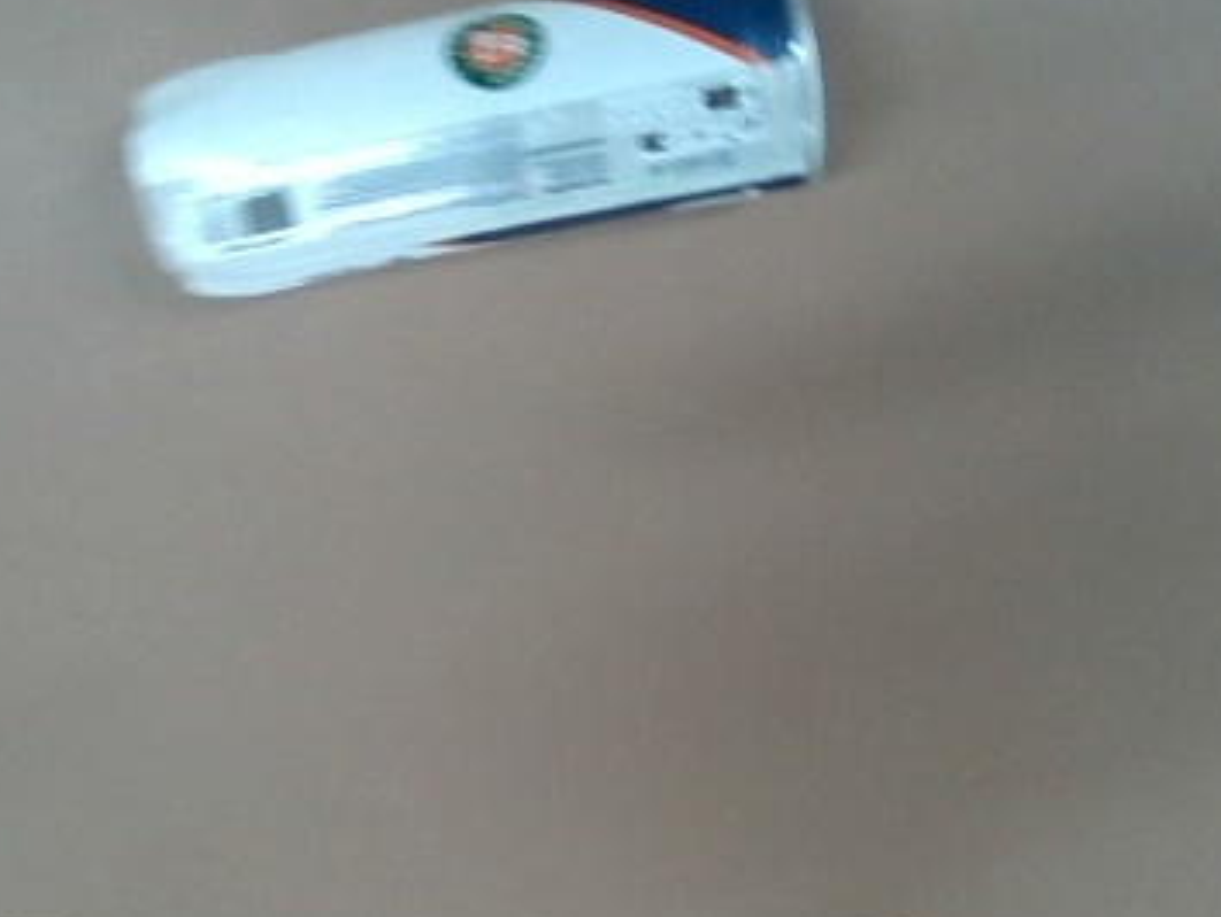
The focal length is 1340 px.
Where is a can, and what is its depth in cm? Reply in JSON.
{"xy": [646, 91], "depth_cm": 39.8}
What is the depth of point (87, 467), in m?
0.502
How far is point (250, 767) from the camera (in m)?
0.539
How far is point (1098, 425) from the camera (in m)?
0.505
